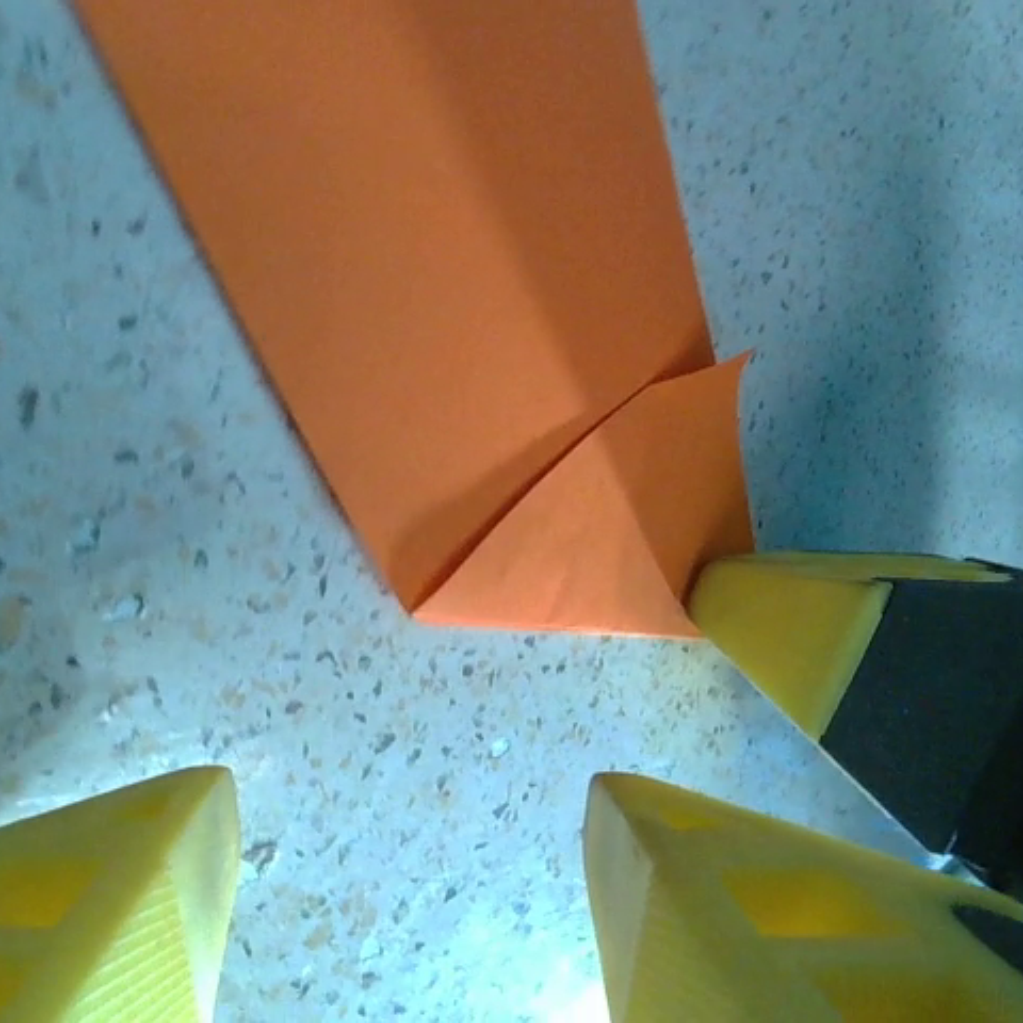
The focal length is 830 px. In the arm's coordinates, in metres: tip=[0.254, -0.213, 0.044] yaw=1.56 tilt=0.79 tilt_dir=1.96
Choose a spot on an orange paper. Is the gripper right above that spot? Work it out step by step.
Orange paper: pixel (425, 186)
Where the gripper would land: (247, 717)
Offset right in the picture ≈ 0.032 m
Offset up in the picture ≈ 0.075 m
Picture right, in the arm's axes = (cos(yaw), sin(yaw)) = (cos(1.56), sin(1.56)) = (0.011, 1.000)
Picture up, in the arm's axes = (-sin(yaw), cos(yaw)) = (-1.000, 0.011)
Move = offset right × picture right + offset up × picture up = 0.032 × (0.011, 1.000) + 0.075 × (-1.000, 0.011) = (-0.075, 0.033) m
Goal = tip + move = (0.254, -0.213) + (-0.075, 0.033) = (0.179, -0.180) m
Distance to move = √((-0.075)² + 0.033²) = 0.082 m
Lined up (within 0.02 m)? 0.082 ≥ 0.02, so no
